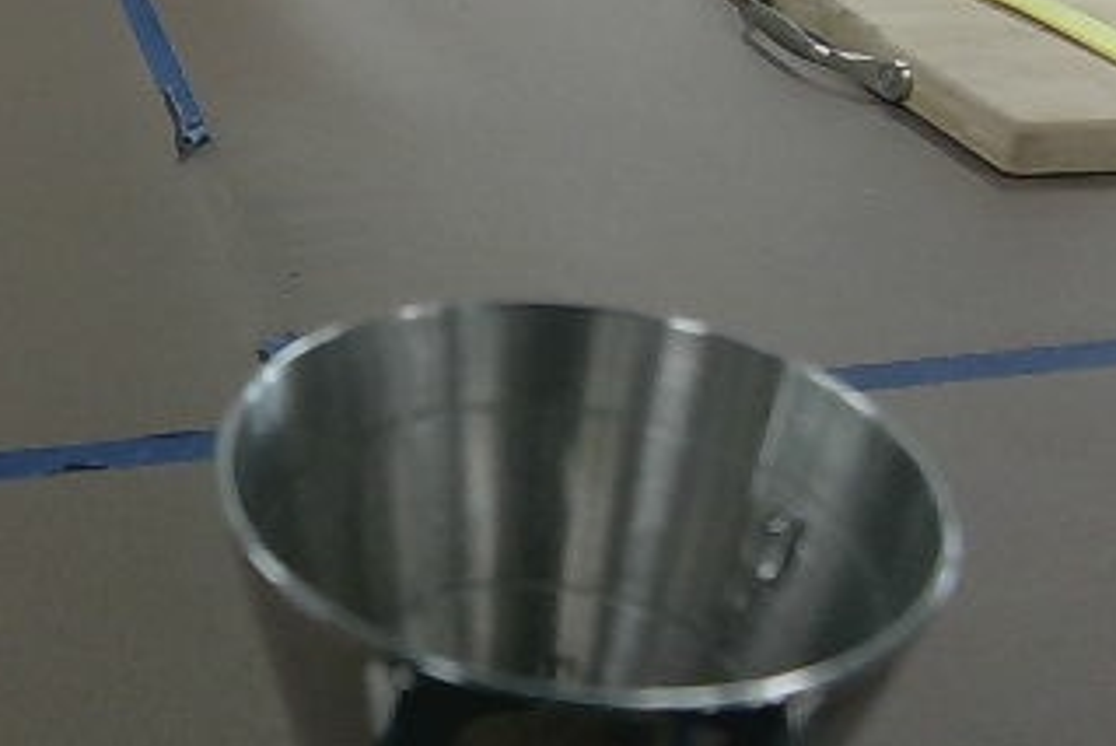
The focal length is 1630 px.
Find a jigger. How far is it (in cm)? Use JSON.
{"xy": [592, 572], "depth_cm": 13.0}
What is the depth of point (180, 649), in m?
0.268
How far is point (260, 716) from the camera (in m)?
0.255
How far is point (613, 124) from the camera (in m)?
0.505
